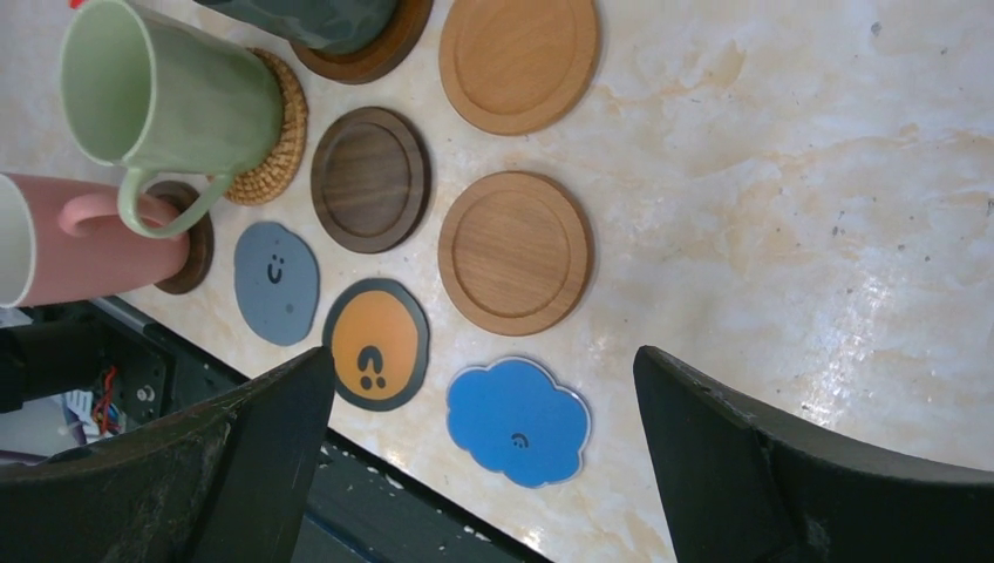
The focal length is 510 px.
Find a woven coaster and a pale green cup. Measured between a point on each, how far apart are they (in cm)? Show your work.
Woven coaster: pixel (260, 184), depth: about 35.1 cm
Pale green cup: pixel (170, 94), depth: about 26.0 cm
Gap in the image plane: about 2.9 cm
Depth gap = 35.1 - 26.0 = 9.1 cm
Straight-line distance = sqrt(gap in the image plane^2 + depth gap^2) = sqrt(2.9^2 + 9.1^2) = 9.6 cm
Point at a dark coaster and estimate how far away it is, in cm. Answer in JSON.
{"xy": [174, 192], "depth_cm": 38.8}
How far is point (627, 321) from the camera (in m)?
0.261
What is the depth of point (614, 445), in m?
0.270
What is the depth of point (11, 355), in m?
0.381
